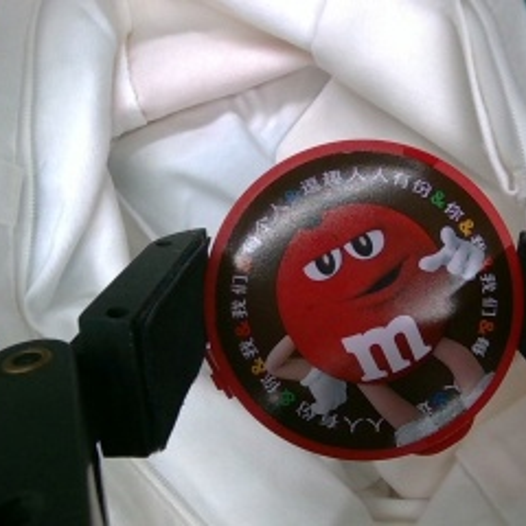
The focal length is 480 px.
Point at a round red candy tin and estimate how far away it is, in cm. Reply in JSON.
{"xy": [364, 310], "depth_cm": 8.5}
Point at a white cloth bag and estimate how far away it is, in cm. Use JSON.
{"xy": [139, 101], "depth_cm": 22.4}
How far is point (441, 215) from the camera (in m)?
0.086
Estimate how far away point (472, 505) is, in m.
0.175
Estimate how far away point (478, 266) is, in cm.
8.7
